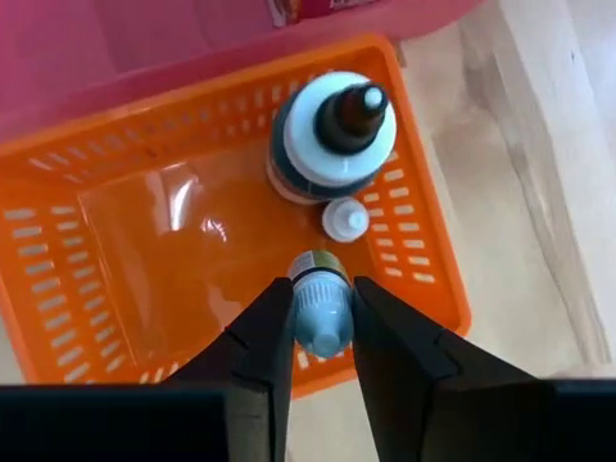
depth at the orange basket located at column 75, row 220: 7.1 in
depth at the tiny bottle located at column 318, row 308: 3.8 in
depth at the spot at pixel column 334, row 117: 3.5 in
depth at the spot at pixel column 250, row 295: 7.8 in
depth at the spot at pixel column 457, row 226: 8.3 in
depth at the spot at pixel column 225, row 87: 5.3 in
